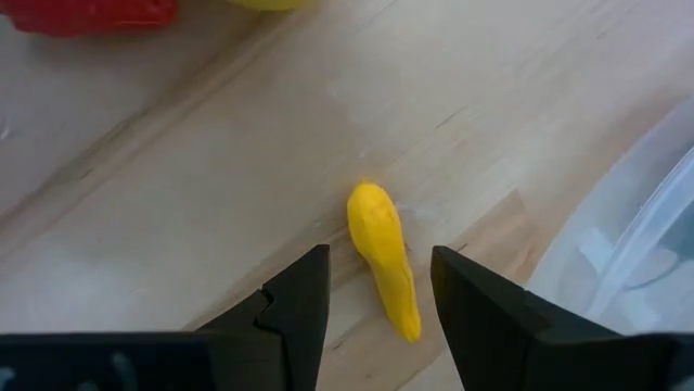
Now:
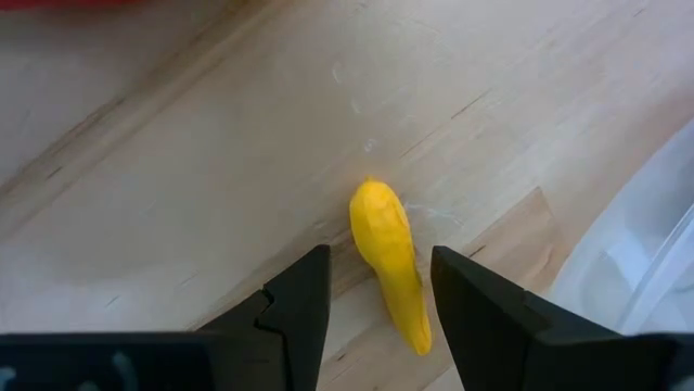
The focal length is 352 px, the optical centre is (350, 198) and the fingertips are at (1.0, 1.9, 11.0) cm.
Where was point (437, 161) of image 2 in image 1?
[423, 165]
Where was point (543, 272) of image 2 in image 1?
[523, 266]
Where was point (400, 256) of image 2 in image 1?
[392, 253]
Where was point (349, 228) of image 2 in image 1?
[346, 226]
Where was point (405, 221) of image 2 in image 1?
[396, 220]
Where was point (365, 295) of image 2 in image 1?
[360, 288]
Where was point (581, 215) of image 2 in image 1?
[555, 215]
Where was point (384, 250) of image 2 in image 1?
[378, 247]
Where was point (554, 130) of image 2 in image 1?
[528, 139]
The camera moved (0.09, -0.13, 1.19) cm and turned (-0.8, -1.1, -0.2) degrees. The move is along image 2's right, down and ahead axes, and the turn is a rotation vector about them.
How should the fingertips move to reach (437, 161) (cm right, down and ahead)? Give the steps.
Same point in image 1: (423, 165)
Lens distortion: small
Corrected for the turn = (423, 165) rotated by (0.8, 1.1, 0.2) degrees = (430, 160)
Shift in x = 430 − 437 = -7 px, too small to triangulate
Estimated depth ≈ 10.8 cm
Right of the camera = (x − centre x) × depth / focal length = (437 − 350) × 10.8 / 352 = 2.7 cm
Down from the camera = (y − centre y) × depth / focal length = (161 − 198) × 10.8 / 352 = -1.1 cm
Offset = (right, down, depth) − fingertips = (2.7, -1.1, 10.8) − (1.0, 1.9, 11.0) = (1.7, -3.0, -0.2) cm
Would the fingertips close on that exact spot? no
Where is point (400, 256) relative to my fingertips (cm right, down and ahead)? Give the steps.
Same point in image 1: (392, 253)
Lens distortion: small
Corrected for the turn = (392, 253) rotated by (0.8, 1.1, 0.2) degrees = (399, 248)
Shift in y = 248 − 256 = -8 px, too small to triangulate
Estimated depth ≈ 10.2 cm
Right of the camera = (x − centre x) × depth / focal length = (400 − 350) × 10.2 / 352 = 1.4 cm
Down from the camera = (y − centre y) × depth / focal length = (256 − 198) × 10.2 / 352 = 1.7 cm
Offset = (right, down, depth) − fingertips = (1.4, 1.7, 10.2) − (1.0, 1.9, 11.0) = (0.4, -0.2, -0.8) cm
Would the fingertips close on that exact spot? yes
